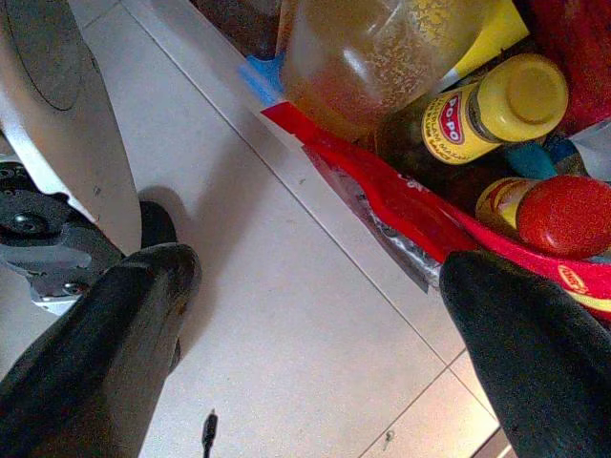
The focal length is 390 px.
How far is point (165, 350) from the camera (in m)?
0.081
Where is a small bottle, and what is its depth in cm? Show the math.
Location: (520, 100)
Edges: (480, 82), (510, 142)
Apparent size = √((510 − 480)² + (142 − 82)²) = 67 px
True size ≈ 3.2 cm
Distance from the camera = focal length × true size / apparent size = 390 × 3.2 / 67 = 18.6 cm
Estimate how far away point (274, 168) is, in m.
0.552
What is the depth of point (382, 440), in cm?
56.5
